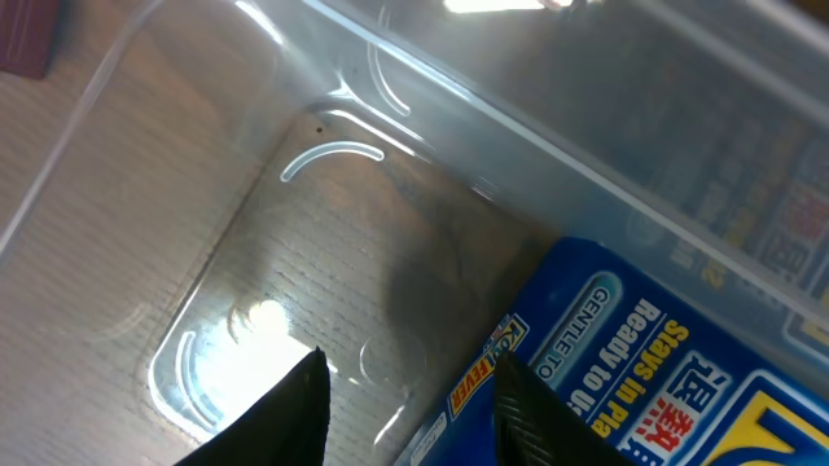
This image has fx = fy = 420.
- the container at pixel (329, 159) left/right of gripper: left
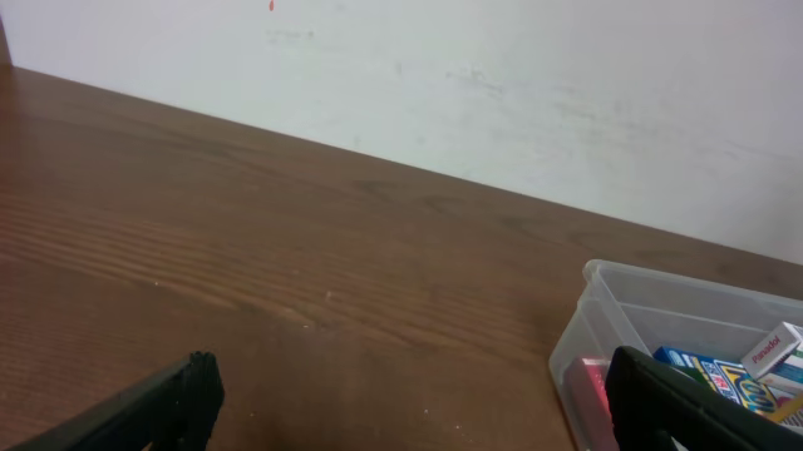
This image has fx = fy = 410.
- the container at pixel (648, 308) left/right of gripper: right
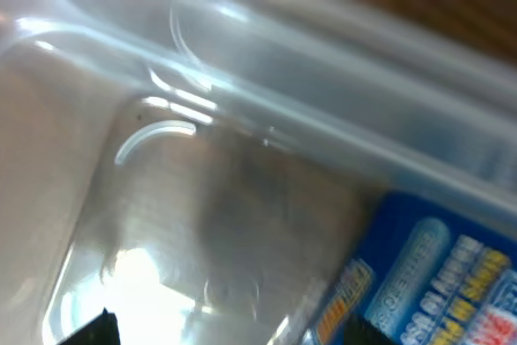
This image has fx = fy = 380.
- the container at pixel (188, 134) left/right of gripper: left
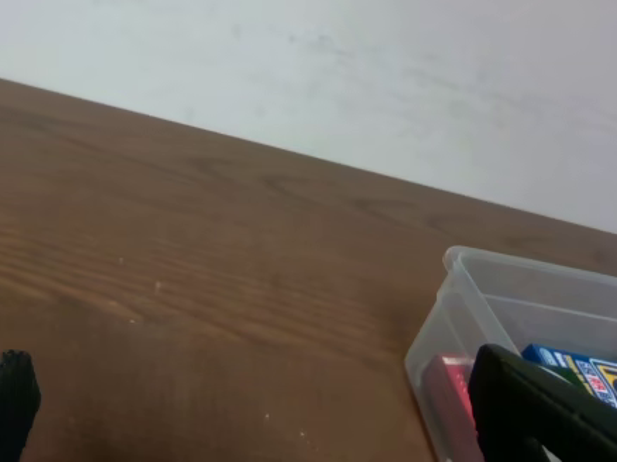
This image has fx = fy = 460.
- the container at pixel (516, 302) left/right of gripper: right
